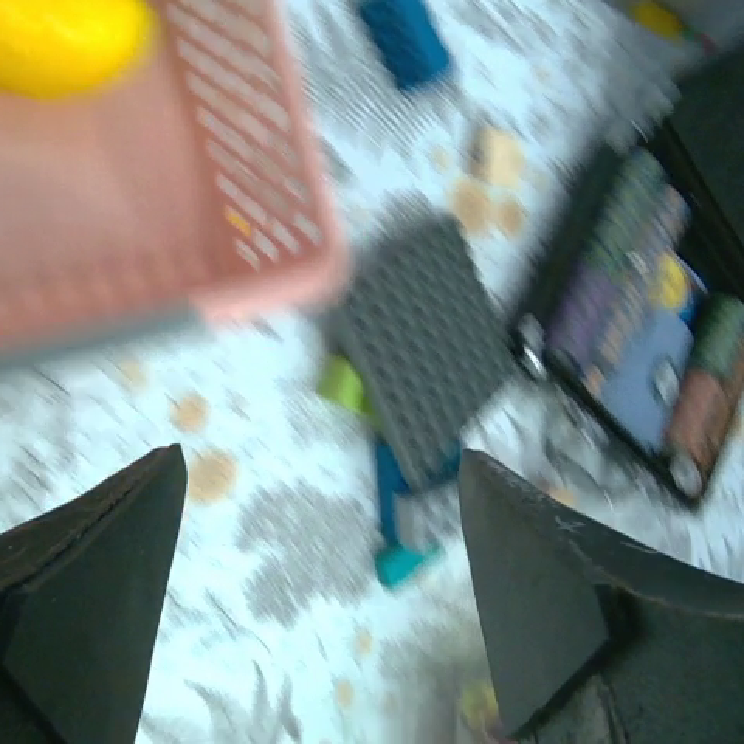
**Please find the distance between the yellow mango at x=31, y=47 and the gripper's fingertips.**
182 millimetres

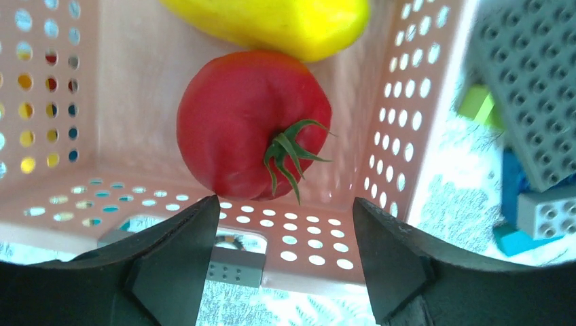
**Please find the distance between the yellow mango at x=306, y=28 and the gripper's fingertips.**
101 millimetres

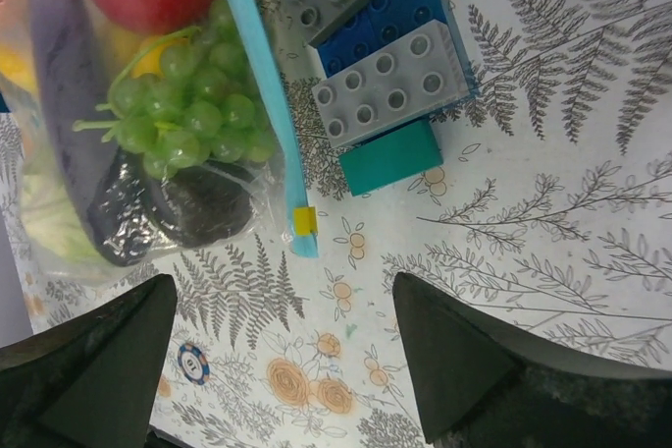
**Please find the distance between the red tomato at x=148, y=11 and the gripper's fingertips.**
163 millimetres

